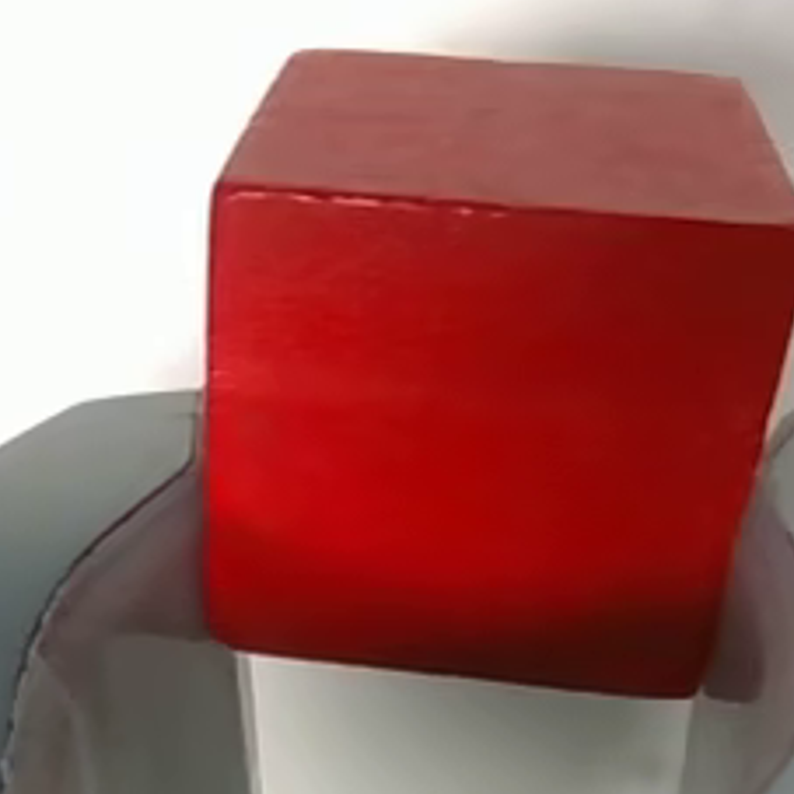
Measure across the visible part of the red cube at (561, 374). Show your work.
Real size ≈ 3.9 cm
Edges: (208, 339), (776, 396)
Apparent size = √((776 − 208)² + (396 − 339)²) = 571 px
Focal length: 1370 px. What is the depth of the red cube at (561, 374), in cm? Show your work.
Distance = focal length × real size / apparent size = 1370 × 3.9 / 571 = 9.4 cm
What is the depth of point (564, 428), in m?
0.10
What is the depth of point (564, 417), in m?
0.10
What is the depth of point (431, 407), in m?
0.10
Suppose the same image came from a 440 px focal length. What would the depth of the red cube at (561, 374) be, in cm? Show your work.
Distance = focal length × real size / apparent size = 440 × 3.9 / 571 = 3.0 cm
